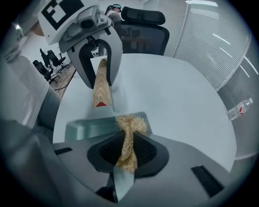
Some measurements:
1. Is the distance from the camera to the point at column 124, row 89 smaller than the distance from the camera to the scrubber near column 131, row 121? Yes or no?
No
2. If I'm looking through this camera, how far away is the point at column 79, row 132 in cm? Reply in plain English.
Close to 9.6 centimeters.
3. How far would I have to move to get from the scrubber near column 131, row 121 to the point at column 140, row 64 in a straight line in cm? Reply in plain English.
Roughly 24.3 centimeters in a straight line.
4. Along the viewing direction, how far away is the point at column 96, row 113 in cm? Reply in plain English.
Depth: 12.5 centimeters.
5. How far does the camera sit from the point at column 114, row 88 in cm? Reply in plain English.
16.3 centimeters or so.
